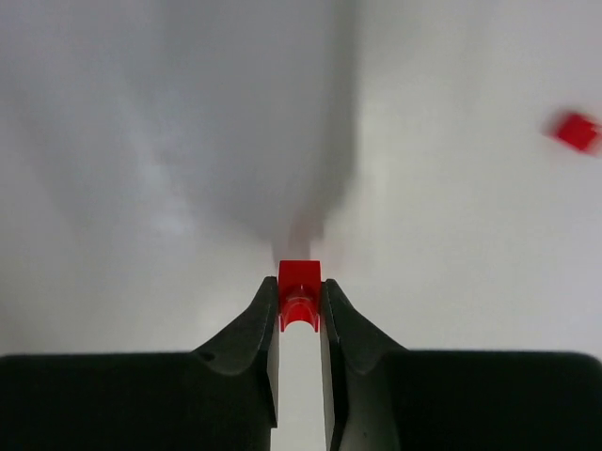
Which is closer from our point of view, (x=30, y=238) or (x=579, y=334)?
(x=30, y=238)

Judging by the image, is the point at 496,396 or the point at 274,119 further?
the point at 274,119

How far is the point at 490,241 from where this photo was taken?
0.167m

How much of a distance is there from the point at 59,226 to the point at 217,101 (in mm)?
89

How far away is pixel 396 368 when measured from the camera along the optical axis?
0.037m

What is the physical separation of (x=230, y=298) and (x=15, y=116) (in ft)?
0.364

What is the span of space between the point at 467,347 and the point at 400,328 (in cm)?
4.4

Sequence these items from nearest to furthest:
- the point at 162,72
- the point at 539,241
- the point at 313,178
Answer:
1. the point at 162,72
2. the point at 313,178
3. the point at 539,241

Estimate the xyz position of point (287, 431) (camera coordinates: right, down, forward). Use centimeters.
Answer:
(-1.4, 13.7, 24.9)

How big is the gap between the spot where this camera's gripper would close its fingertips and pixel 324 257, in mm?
24

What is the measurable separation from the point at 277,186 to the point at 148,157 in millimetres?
50

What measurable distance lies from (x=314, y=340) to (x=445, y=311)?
2.77 inches

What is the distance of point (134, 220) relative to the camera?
0.506 feet

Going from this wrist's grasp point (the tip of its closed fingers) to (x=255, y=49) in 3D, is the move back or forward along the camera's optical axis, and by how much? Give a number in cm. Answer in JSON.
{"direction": "back", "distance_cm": 2.8}

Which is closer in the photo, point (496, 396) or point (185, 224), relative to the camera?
point (496, 396)

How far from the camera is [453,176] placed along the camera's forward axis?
0.149 metres

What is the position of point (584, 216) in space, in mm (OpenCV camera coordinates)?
(122, -6, 162)

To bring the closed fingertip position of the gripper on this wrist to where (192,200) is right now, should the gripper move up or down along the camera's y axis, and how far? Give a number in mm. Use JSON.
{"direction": "up", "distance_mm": 34}

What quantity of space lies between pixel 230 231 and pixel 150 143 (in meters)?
0.047

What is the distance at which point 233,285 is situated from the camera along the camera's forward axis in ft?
0.577

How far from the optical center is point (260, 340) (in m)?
0.083

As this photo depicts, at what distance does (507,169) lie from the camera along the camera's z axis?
0.148 m

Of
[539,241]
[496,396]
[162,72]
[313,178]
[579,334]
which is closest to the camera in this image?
[496,396]

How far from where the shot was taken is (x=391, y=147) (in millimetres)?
141

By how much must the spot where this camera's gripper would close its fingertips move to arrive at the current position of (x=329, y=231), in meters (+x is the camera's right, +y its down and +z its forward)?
(0.012, -0.021, 0.012)

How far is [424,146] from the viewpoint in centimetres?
14.1

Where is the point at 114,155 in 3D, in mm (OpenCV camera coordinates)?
(-73, -28, 139)
